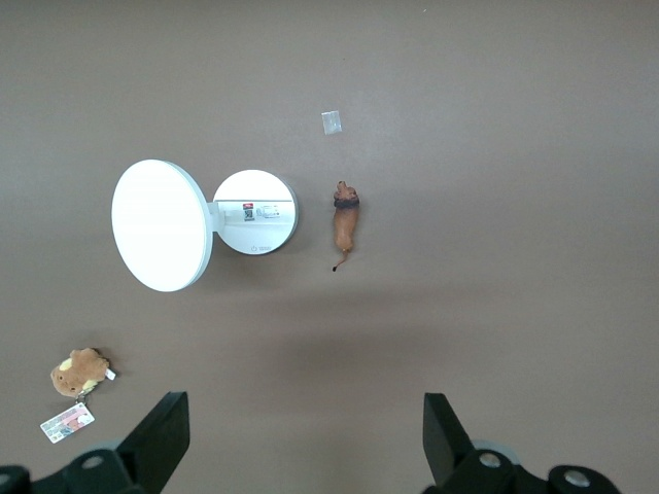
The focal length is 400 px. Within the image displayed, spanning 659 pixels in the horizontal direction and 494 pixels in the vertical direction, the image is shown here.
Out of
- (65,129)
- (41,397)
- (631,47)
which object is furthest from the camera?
(41,397)

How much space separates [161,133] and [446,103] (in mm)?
407

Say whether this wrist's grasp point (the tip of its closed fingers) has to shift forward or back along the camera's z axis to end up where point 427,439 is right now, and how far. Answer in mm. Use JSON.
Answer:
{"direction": "back", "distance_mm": 20}

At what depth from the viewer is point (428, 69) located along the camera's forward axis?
54.3 cm

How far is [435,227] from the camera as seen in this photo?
572mm

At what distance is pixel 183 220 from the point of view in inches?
13.14

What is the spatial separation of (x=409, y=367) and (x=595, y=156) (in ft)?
1.305

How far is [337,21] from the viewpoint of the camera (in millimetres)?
541

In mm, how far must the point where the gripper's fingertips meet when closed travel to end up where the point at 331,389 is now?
473

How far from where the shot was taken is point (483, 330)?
58.7 centimetres

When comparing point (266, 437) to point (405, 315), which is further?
point (266, 437)

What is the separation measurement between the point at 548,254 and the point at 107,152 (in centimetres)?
65.7

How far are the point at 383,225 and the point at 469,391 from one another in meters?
0.283

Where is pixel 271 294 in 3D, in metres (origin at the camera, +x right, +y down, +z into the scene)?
(-0.092, 0.065, 0.598)

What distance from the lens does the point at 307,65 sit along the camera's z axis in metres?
0.551

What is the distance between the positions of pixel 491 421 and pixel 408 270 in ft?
0.881

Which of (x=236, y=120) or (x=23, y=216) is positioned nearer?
(x=236, y=120)

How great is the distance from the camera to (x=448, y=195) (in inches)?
22.22

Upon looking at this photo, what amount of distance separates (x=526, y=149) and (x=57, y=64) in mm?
678

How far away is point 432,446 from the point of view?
0.135 m

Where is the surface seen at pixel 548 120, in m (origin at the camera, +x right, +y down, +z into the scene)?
(0.296, -0.179, 0.543)

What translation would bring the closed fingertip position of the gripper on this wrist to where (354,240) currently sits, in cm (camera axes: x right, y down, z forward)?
(4.2, -7.8, 41.6)

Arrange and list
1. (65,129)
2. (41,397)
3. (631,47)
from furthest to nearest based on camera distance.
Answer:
(41,397) → (65,129) → (631,47)

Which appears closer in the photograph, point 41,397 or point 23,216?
point 23,216

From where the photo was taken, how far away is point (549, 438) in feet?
1.980

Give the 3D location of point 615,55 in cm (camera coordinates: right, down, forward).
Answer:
(37.6, -26.2, 52.7)

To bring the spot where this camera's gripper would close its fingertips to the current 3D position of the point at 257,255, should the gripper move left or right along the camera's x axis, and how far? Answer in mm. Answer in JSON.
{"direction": "left", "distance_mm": 100}
